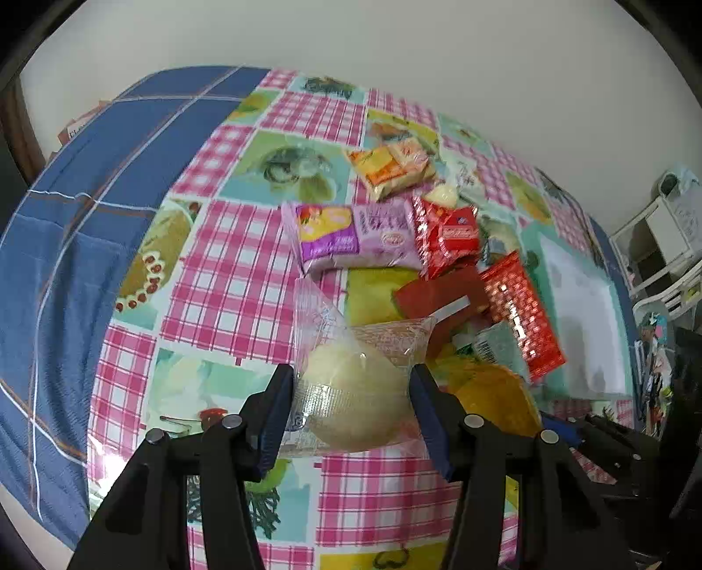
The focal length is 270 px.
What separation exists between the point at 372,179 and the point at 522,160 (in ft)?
1.46

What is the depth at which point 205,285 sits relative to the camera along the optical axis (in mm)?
174

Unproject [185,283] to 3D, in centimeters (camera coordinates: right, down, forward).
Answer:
(-11.9, -1.3, 17.0)

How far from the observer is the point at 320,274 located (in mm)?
203

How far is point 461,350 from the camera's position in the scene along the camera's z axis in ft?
0.67

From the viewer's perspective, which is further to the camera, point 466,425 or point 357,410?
point 357,410

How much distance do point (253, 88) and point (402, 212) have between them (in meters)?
0.32

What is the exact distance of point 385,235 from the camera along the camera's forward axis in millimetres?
192

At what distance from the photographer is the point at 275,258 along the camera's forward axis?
19.8cm

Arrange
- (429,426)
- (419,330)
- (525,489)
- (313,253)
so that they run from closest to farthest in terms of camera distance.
(525,489), (429,426), (419,330), (313,253)

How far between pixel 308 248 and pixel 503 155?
1.522 feet

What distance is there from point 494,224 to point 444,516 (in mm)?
294

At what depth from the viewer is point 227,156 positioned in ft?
0.74

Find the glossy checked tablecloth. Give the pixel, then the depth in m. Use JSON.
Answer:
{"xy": [228, 272], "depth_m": 0.183}

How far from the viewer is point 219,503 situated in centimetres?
4.3

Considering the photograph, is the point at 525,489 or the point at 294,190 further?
the point at 294,190

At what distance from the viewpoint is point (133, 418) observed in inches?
4.82

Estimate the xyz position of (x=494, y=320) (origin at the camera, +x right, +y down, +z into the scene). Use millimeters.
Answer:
(135, 18, 225)
